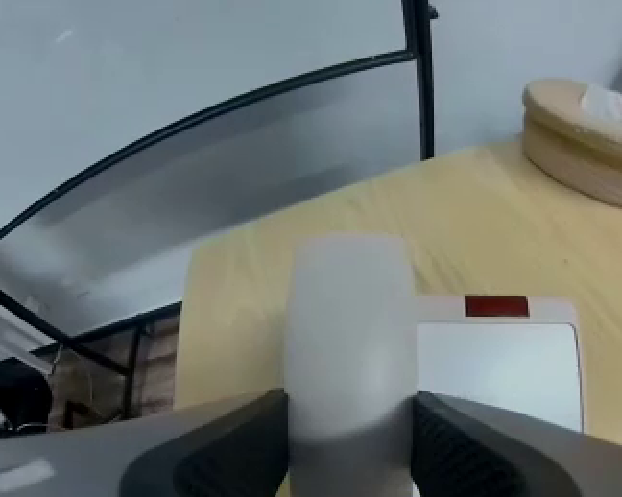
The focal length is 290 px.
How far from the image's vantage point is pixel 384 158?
862 millimetres

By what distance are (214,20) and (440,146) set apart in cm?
73.4

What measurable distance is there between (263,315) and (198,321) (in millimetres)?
86

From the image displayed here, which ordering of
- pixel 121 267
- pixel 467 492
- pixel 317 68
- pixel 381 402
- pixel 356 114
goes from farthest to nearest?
1. pixel 121 267
2. pixel 356 114
3. pixel 317 68
4. pixel 381 402
5. pixel 467 492

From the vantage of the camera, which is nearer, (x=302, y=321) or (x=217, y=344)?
(x=302, y=321)

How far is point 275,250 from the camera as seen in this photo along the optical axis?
1.171 ft

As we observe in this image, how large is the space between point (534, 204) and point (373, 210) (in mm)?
192

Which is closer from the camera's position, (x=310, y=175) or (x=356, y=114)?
(x=356, y=114)

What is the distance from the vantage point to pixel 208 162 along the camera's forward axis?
0.806 meters

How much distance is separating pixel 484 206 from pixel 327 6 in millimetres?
355

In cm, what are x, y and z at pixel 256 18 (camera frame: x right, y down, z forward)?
(-8.7, -32.4, 35.6)

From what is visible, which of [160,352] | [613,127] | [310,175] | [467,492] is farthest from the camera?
[160,352]

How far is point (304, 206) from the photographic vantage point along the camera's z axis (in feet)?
1.304

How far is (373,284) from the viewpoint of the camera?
0.097 meters

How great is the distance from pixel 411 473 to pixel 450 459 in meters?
0.031

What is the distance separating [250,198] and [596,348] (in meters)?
0.883

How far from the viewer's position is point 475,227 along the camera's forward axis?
279 mm

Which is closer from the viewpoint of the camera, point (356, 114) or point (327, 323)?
point (327, 323)

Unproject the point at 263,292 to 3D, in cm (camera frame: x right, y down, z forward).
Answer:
(-5.2, 4.8, 31.8)

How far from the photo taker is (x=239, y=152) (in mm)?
800

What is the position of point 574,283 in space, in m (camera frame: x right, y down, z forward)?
(0.238, 0.030, 0.198)

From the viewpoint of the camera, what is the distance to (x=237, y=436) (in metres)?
0.068

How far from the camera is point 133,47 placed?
0.354m
